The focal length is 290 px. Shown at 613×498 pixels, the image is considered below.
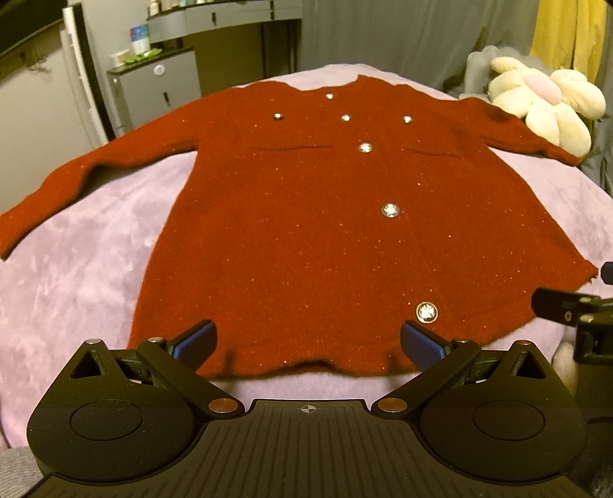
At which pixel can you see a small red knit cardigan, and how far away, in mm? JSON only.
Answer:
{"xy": [307, 229], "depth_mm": 263}

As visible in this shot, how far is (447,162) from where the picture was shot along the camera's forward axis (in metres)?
0.349

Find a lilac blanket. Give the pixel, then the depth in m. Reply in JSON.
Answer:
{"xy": [77, 276], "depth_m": 0.229}

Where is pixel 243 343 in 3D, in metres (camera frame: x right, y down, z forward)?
(-0.045, 0.064, 0.192)

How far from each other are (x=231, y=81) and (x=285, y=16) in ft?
2.139

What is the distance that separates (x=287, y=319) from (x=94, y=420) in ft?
0.549

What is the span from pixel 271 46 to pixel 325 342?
2207 millimetres

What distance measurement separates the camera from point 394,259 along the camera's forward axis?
0.238m

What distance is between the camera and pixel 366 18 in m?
1.132

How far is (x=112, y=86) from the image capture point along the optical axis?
1037 mm

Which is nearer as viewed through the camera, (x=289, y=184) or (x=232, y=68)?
(x=289, y=184)

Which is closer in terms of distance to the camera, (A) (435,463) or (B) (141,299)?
(A) (435,463)

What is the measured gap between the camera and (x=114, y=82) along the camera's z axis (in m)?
0.983

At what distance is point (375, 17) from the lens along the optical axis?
1.094 meters

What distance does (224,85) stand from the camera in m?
1.748

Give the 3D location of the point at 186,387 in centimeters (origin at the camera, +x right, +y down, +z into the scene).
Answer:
(-3.3, 3.7, 6.8)

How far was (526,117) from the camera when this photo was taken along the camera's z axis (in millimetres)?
671

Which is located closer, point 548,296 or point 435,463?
point 435,463

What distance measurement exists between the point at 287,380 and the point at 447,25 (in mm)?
1501
